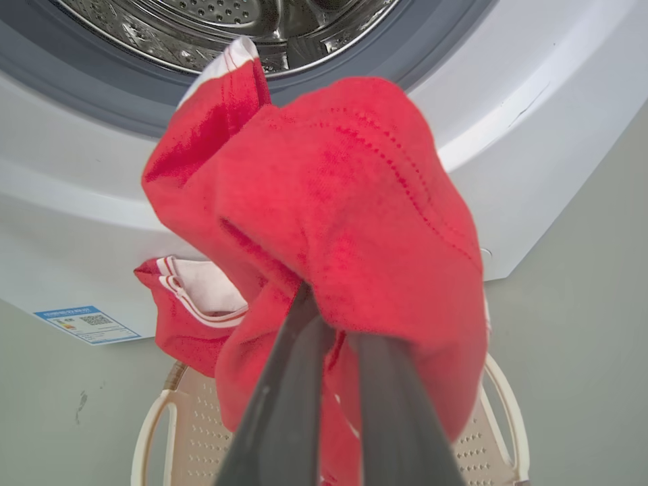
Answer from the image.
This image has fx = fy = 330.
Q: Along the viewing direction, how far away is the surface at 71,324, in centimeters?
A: 39.8cm
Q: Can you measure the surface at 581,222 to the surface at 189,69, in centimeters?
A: 64.4cm
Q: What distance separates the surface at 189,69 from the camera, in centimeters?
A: 28.1cm
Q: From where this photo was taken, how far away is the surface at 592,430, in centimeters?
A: 37.8cm
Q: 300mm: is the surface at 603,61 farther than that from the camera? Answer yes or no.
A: no
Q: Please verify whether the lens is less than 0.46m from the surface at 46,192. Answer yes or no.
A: yes
